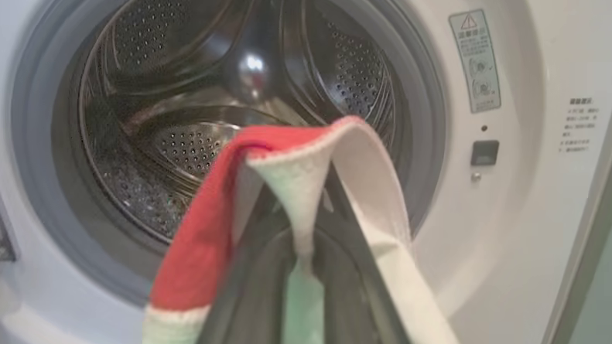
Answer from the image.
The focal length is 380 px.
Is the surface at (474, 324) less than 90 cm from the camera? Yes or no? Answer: yes
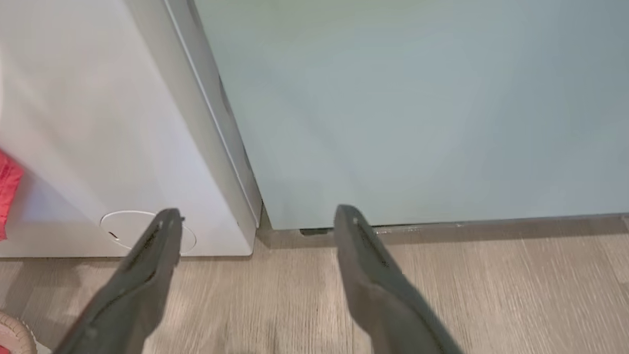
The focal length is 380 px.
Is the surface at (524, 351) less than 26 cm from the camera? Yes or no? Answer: no
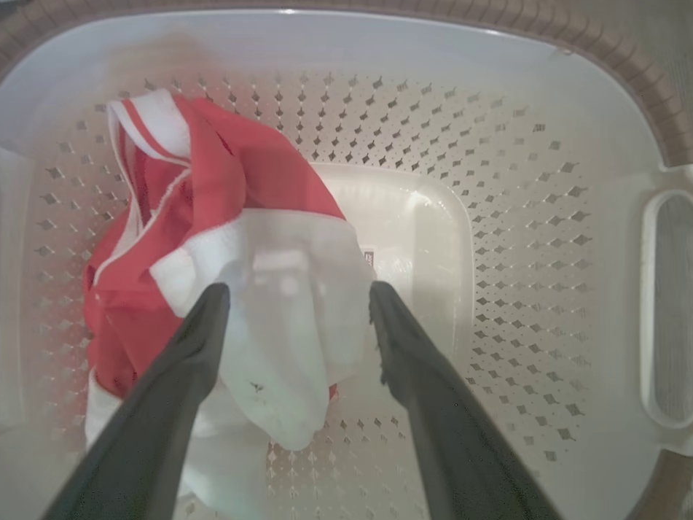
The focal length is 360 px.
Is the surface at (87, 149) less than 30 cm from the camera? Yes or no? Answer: yes
